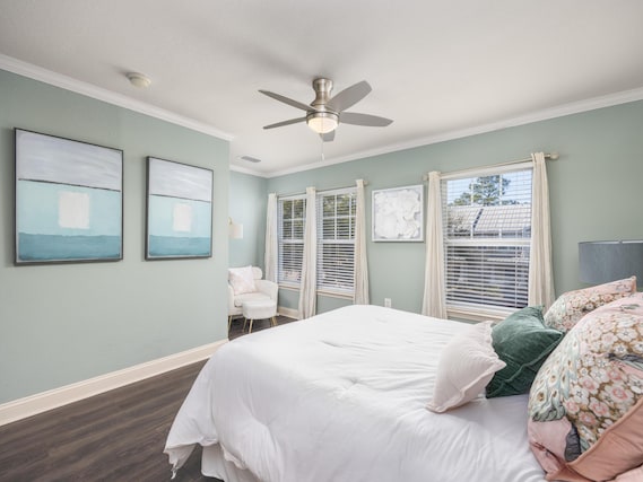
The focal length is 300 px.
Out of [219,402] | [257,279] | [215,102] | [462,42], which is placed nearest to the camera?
[219,402]

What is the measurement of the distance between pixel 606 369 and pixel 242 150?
14.5 ft

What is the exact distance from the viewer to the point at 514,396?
125 cm

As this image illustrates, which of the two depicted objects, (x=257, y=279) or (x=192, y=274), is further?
(x=257, y=279)

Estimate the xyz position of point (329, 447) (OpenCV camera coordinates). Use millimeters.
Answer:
(31, 811, 1196)

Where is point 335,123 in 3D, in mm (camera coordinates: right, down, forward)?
(106, -916, 2368)

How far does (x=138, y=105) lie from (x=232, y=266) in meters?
3.03

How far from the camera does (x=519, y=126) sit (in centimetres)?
324

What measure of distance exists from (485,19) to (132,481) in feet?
11.0

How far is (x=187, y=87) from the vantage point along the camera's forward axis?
266 centimetres

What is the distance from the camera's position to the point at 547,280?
2966mm

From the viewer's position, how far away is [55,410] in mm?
2452

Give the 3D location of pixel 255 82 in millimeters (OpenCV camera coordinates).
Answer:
(-543, -1314, 2530)

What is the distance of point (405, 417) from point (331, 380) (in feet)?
1.24

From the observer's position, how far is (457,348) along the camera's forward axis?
1253 mm

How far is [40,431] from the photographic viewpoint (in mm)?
2178

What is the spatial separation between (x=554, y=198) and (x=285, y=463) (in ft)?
10.9

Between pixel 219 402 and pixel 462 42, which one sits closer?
pixel 219 402

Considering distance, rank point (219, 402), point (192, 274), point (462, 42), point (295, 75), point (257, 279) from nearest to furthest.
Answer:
1. point (219, 402)
2. point (462, 42)
3. point (295, 75)
4. point (192, 274)
5. point (257, 279)

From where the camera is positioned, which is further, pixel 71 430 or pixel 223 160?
pixel 223 160

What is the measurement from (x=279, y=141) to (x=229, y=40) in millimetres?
2041

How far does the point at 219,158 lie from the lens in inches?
148

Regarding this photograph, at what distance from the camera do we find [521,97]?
2779mm
